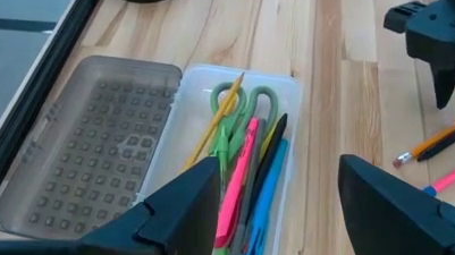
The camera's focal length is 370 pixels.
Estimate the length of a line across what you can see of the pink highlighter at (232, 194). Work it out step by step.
Real size: about 12.6 cm
Opposite edges: (221, 247), (249, 124)
Apparent size = sqrt((249 - 221)^2 + (247 - 124)^2) = 126 px
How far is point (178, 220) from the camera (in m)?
0.067
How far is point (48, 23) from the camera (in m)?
1.789
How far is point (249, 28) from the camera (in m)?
0.501
